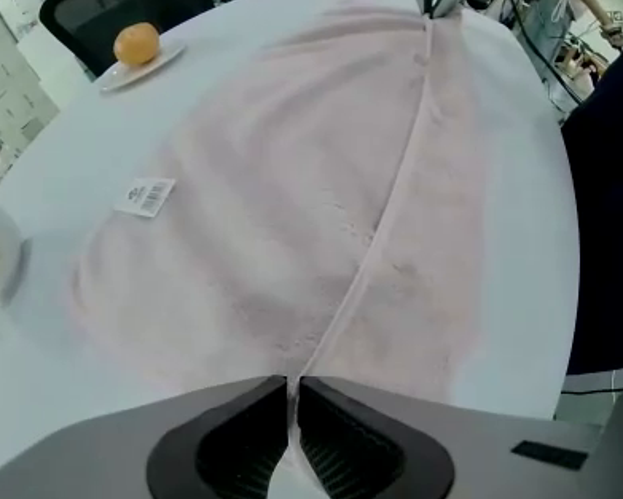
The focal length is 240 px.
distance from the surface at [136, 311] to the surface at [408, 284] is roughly 0.162 metres
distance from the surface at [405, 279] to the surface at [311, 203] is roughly 0.073 metres
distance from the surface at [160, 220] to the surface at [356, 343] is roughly 0.148 metres
